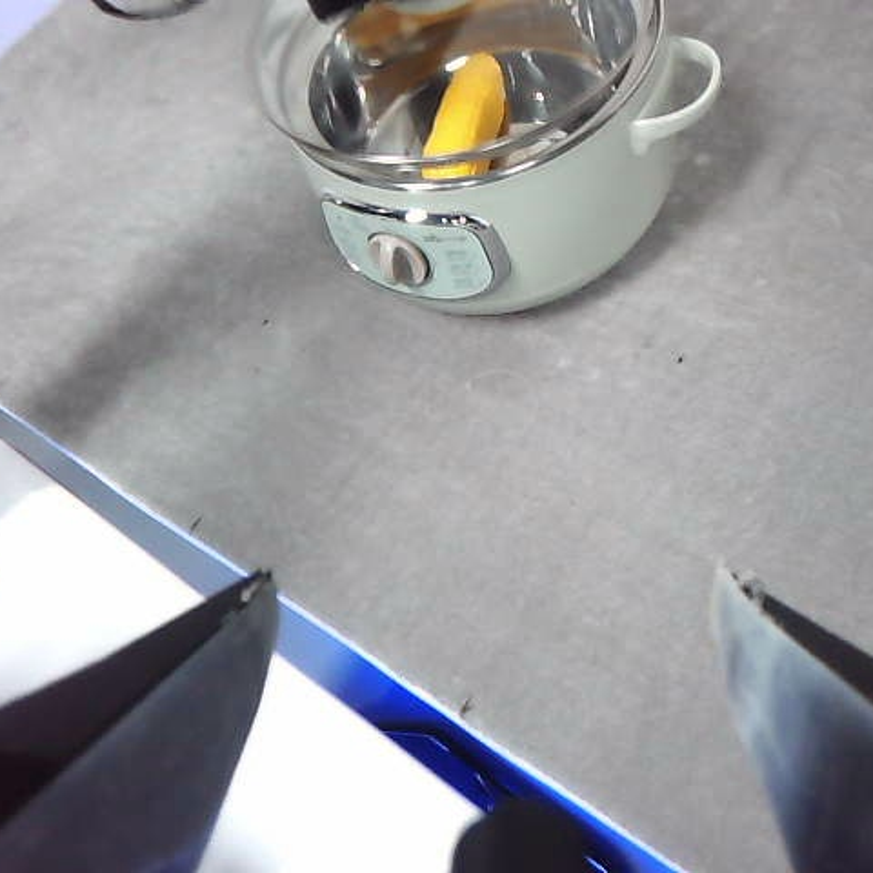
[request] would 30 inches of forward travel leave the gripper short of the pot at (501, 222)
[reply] no
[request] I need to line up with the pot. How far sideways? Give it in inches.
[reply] Probably 0.2 inches left.
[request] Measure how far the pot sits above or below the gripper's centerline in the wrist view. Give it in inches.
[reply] Moving 0.6 inches up aligns it.
